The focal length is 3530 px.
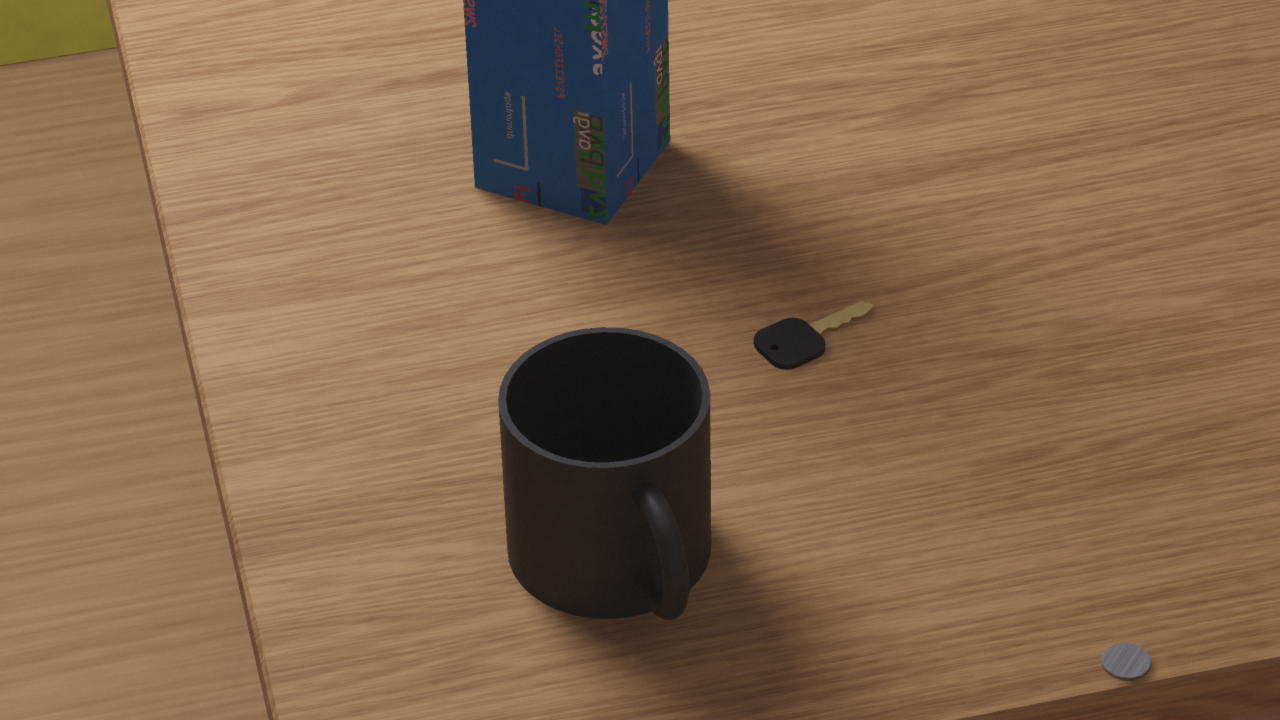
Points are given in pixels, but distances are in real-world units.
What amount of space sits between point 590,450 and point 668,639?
0.315 ft

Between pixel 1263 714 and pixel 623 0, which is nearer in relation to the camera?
pixel 623 0

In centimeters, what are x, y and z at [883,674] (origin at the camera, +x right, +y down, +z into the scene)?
(9.3, 12.0, 134.9)

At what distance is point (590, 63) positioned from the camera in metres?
1.502

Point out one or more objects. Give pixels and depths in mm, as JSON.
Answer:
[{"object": "coin", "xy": [1126, 662], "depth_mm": 1348}]

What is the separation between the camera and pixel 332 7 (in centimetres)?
168.8

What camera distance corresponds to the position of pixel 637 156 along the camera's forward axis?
1.569 metres

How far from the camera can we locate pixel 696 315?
4.957 feet

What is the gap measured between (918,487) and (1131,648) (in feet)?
0.397

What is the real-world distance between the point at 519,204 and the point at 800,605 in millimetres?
280

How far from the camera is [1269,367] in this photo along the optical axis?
1479mm

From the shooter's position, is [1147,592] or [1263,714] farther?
[1263,714]

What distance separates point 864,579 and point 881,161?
26.8 centimetres

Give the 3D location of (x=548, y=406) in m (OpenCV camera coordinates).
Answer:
(-0.036, 0.018, 1.395)

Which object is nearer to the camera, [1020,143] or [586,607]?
[586,607]

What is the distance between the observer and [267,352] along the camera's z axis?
1498mm

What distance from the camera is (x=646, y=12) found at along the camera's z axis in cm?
153.1

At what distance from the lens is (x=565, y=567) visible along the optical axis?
1.360 metres
